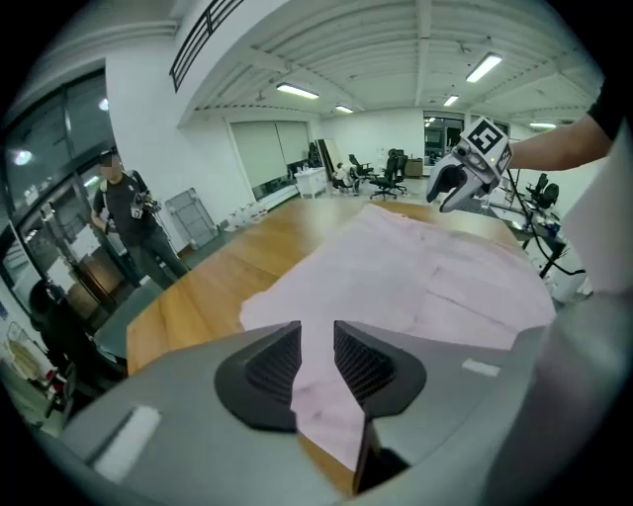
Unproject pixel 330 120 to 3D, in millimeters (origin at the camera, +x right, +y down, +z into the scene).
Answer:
(655, -5271, 4886)

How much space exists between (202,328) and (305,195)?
4550 millimetres

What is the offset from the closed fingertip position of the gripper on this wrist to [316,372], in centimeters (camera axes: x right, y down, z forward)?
(-0.6, 10.8, 5.4)

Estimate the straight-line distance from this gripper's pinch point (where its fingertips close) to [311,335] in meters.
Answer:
0.130

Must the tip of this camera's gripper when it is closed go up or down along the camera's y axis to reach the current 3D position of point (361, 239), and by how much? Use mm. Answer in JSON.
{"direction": "up", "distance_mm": 81}

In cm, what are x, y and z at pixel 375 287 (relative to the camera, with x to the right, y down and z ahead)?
(11.3, 6.9, 26.4)

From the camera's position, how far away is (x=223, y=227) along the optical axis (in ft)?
10.135

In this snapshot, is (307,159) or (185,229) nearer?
(185,229)

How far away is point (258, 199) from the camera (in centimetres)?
395.6

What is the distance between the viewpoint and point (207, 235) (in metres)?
2.689

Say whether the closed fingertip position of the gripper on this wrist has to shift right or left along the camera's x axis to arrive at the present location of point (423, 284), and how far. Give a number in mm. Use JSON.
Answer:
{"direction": "right", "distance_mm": 195}

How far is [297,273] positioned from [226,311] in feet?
0.602

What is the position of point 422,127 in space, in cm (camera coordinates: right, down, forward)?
(384.3, -435.6, 369.8)

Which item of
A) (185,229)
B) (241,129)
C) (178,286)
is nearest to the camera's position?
(178,286)

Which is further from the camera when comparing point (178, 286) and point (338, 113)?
point (338, 113)

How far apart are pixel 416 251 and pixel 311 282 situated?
0.824ft

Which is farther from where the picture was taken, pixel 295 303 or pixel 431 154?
pixel 431 154

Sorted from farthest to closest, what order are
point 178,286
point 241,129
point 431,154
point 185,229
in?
point 431,154
point 241,129
point 185,229
point 178,286

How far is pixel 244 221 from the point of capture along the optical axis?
3.349m

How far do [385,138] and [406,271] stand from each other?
21.299 ft

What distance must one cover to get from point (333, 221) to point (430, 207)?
1.316 feet

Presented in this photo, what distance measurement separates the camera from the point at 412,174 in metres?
4.537

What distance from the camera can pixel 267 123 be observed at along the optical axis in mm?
3494

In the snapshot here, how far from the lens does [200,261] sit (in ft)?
7.153

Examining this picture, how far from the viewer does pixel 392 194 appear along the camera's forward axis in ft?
11.279

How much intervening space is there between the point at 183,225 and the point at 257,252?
9.881 feet

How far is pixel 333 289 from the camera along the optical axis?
28.3cm
